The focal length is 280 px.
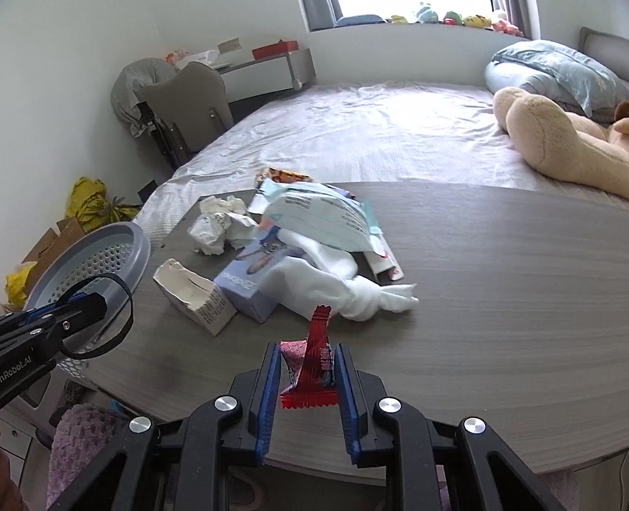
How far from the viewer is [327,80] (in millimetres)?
1540

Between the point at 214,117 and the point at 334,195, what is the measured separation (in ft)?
4.104

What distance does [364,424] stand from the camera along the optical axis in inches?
2.63

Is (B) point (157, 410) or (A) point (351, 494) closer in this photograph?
(B) point (157, 410)

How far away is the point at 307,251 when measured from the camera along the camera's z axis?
19.2 centimetres

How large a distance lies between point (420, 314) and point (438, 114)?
2.971 ft

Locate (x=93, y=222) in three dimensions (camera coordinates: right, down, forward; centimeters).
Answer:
(-109.6, -19.5, 109.0)

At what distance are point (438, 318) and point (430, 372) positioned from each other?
0.142ft

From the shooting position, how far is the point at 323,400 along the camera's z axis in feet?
0.350

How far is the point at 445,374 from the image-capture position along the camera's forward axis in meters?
0.155

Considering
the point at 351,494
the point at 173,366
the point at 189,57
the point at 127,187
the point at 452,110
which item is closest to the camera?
the point at 173,366

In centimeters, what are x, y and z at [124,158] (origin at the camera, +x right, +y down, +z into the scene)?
(-112.6, -60.7, 134.7)

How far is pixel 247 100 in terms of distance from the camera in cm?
137.5

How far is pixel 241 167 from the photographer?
2.333 feet

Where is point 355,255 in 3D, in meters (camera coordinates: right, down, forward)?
(0.037, 0.000, 0.254)

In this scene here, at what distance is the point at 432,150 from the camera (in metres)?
0.605

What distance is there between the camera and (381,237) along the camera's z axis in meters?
0.236

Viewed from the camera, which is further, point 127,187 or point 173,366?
point 127,187

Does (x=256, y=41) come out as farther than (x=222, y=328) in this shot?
Yes

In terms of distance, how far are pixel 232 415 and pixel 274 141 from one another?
0.857 meters

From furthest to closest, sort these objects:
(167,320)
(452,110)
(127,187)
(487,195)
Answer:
(127,187) → (452,110) → (487,195) → (167,320)

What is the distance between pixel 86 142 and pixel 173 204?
1104 millimetres
